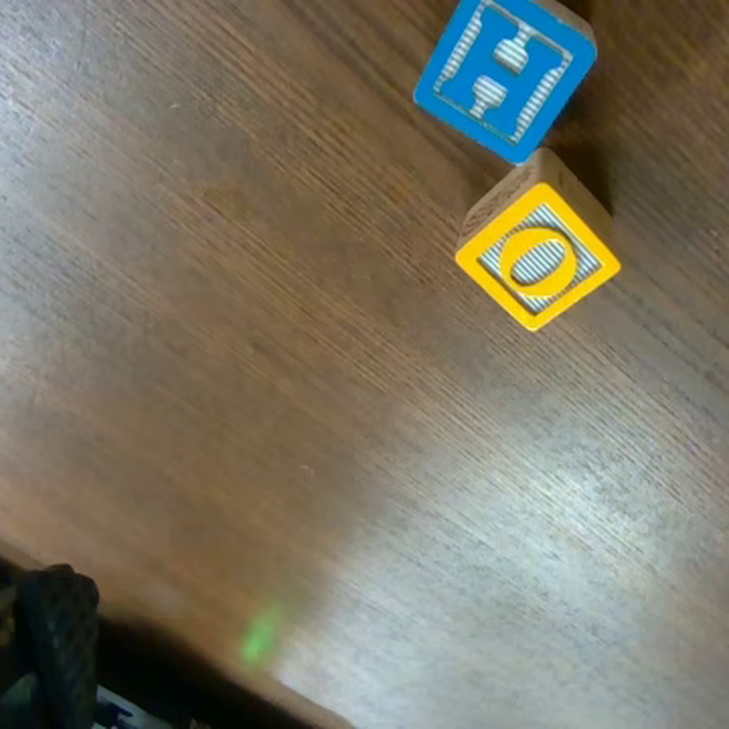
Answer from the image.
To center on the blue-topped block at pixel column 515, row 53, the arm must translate right.
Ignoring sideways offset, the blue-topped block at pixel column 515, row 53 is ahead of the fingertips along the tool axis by 8.1 cm.
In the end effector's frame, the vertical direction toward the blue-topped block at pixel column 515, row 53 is up.
